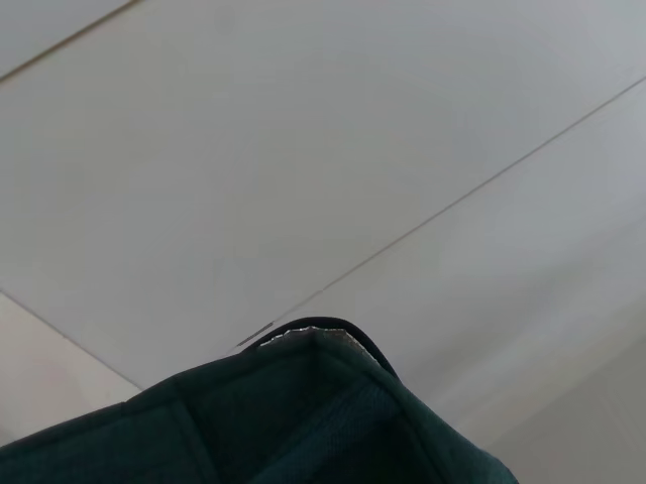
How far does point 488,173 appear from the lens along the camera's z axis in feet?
2.168

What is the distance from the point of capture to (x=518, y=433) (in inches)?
63.03

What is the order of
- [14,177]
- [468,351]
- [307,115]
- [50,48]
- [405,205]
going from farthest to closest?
[468,351] > [405,205] > [307,115] > [14,177] > [50,48]

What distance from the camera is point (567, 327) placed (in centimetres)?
119.4

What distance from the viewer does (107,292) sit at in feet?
1.653

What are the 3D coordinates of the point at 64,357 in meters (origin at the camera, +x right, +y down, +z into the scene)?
(-0.205, 0.092, 0.504)

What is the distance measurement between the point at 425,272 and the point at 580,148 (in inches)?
9.09

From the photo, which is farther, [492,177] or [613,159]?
[613,159]

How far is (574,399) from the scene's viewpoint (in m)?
1.595

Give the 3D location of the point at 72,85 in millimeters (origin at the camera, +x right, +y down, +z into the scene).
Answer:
(-144, -94, 367)

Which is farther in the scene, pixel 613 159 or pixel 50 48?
pixel 613 159

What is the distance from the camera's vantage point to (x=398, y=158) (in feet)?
1.854

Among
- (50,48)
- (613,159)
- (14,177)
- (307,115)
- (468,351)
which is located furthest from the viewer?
(468,351)

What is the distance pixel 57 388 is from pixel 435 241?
42.1cm

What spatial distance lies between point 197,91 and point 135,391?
13.16 inches

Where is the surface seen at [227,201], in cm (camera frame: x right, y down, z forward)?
(-7.1, -3.5, 49.5)

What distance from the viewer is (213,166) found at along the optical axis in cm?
46.3

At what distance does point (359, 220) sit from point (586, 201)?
399mm

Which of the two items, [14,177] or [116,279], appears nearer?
[14,177]

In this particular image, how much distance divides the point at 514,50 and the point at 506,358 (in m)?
0.733

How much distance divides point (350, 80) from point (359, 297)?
12.10 inches

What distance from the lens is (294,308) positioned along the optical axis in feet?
2.148

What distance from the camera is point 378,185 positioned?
1.895ft
